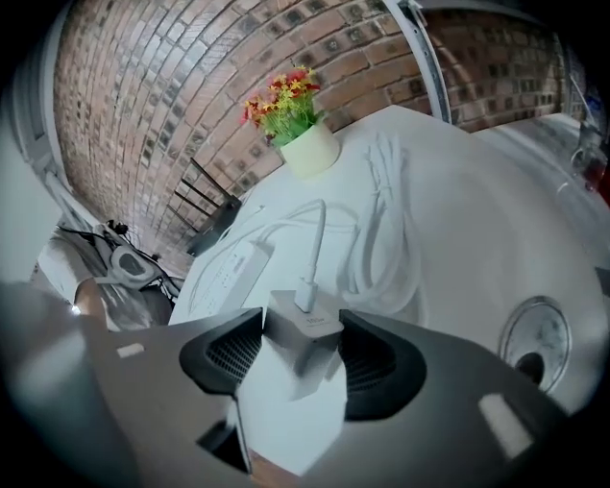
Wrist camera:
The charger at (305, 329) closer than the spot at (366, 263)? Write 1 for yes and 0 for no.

1

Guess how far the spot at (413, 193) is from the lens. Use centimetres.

11.8 centimetres.

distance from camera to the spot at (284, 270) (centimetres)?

16.9 centimetres.

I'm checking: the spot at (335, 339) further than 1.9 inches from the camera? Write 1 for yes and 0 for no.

1

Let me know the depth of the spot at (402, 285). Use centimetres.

8.6 centimetres.

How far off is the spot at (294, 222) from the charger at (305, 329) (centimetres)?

16.1 centimetres.

